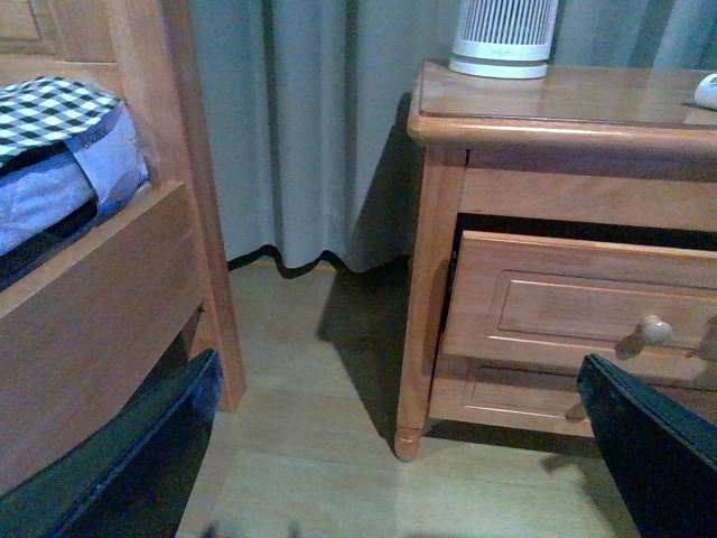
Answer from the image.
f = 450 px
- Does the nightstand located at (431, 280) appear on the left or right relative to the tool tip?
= right
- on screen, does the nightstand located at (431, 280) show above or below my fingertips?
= above
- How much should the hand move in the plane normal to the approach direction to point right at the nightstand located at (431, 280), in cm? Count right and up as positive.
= (6, -16)
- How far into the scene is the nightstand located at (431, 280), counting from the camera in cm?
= 44
